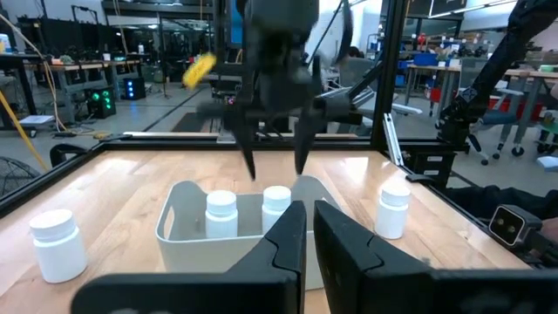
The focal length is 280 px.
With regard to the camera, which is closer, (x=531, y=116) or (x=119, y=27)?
(x=531, y=116)

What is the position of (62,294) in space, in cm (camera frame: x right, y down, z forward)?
(-22.6, 13.9, 28.8)

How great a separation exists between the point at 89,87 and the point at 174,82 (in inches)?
49.68

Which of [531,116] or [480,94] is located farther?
[531,116]

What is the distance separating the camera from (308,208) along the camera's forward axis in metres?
0.400

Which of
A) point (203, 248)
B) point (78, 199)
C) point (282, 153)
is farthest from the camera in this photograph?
point (282, 153)

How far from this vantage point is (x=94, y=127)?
3.082 meters

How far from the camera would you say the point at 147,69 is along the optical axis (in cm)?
433.2

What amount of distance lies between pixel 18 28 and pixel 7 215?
12.891 feet

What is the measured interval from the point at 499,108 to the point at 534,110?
39.0cm

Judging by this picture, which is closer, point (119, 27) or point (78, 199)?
point (78, 199)

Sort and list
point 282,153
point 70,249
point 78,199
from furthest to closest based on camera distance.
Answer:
point 282,153 > point 78,199 > point 70,249

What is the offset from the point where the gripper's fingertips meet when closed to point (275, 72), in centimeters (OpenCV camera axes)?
(-1.6, -10.5, 16.8)

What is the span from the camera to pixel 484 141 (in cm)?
354.1

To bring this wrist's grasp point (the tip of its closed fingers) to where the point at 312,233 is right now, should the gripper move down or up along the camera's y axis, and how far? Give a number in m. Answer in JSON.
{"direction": "down", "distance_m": 0.051}

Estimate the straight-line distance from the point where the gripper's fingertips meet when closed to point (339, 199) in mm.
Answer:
416

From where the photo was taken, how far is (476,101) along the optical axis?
78.3 cm

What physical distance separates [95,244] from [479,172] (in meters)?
3.116

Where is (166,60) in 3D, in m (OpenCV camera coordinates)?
(-1.776, -1.538, 4.355)

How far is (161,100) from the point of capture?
4549 millimetres

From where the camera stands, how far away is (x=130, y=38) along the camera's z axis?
4134 mm

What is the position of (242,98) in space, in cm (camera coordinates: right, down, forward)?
(-4.4, -7.0, 31.9)

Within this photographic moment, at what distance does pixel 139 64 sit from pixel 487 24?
4715mm

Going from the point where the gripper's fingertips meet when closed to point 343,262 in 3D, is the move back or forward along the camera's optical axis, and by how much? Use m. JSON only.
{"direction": "back", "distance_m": 0.038}

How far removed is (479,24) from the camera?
338.7 centimetres

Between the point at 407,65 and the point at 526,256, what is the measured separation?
159.99 inches

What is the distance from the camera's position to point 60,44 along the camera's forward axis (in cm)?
327.2
